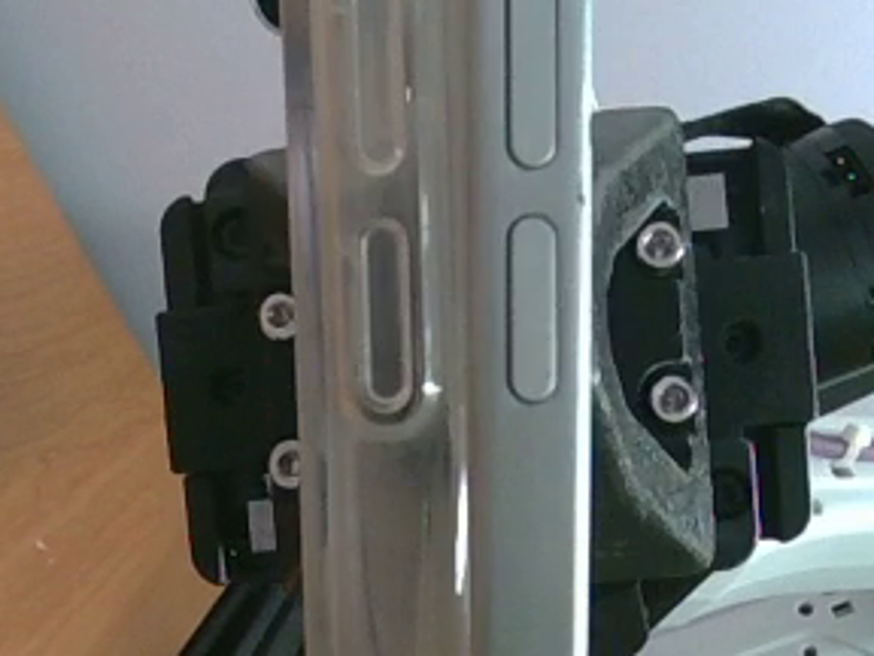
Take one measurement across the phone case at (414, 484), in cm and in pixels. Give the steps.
Real span ~ 1.8 cm
Endpoints: (304, 484), (587, 484)
Span in the image = 587 - 304 = 283 px
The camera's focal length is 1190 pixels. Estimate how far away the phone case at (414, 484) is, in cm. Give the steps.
Depth = focal length * real span / span in the image = 1190 * 1.8 / 283 = 7.6 cm
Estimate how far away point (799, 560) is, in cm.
35.7
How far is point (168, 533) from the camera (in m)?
0.694
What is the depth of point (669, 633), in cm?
48.1
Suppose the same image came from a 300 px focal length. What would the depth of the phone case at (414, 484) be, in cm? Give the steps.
Depth = focal length * real span / span in the image = 300 * 1.8 / 283 = 1.9 cm
